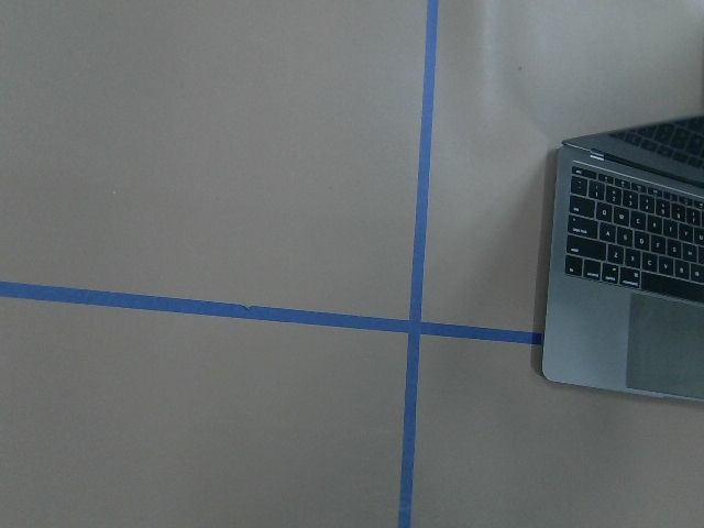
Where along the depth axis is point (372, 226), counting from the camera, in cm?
40.7 centimeters

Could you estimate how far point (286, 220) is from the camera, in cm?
38.9 centimeters

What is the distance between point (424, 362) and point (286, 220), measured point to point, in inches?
6.1 inches

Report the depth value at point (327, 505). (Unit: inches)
14.6 inches

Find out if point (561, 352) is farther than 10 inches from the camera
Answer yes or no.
yes

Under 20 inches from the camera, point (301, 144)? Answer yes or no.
yes

